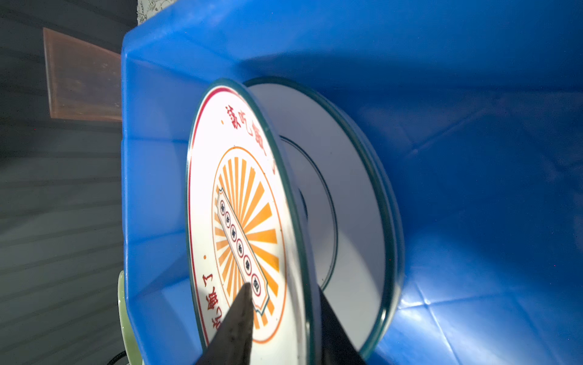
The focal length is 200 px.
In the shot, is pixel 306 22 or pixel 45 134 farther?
pixel 45 134

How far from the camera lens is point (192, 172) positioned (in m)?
0.190

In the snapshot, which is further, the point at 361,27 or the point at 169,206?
the point at 169,206

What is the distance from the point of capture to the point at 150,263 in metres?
0.217

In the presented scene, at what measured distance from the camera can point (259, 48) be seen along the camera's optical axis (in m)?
0.103

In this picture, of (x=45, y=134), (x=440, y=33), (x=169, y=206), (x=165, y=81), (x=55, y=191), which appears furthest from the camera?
(x=55, y=191)

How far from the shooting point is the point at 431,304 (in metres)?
0.111

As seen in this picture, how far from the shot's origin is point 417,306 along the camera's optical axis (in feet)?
0.378

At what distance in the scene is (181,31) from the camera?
0.103 meters

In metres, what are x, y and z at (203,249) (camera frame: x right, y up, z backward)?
(-0.074, -0.065, -0.196)

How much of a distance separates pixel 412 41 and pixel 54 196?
0.657m

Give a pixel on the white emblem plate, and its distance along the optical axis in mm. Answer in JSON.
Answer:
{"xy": [221, 189], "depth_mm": 162}

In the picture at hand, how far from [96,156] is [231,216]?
0.516 m

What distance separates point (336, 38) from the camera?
7.7 cm

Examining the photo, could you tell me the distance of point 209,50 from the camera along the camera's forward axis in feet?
0.405

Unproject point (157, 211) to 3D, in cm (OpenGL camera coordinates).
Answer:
(-12.7, -3.2, -20.9)

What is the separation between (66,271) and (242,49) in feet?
2.196

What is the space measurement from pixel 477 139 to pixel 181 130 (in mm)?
222
